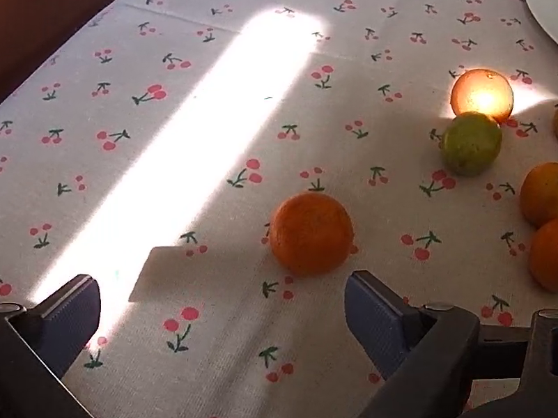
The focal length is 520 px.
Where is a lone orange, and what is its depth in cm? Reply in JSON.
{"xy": [311, 232], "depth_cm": 18.6}
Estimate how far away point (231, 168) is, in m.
0.239
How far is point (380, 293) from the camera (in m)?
0.123
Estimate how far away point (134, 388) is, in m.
0.170
